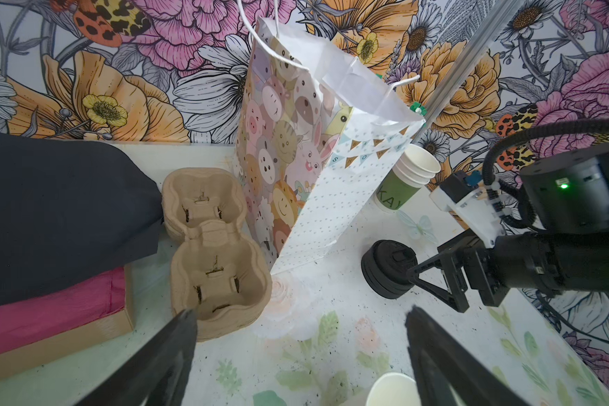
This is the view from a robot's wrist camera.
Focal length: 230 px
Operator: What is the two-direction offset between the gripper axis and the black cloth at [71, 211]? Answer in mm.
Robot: 270 to the left and 58 down
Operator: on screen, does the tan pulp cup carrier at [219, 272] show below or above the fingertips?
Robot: above
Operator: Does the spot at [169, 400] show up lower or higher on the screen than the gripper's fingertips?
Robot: lower
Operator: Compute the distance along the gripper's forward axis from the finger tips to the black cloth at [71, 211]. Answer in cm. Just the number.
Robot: 17.8
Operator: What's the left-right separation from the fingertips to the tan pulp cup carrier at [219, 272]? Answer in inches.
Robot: 4.2 to the left
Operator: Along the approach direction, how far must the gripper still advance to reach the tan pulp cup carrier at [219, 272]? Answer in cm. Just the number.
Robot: 16.9
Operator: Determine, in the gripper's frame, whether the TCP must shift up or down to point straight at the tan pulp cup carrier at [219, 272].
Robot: down
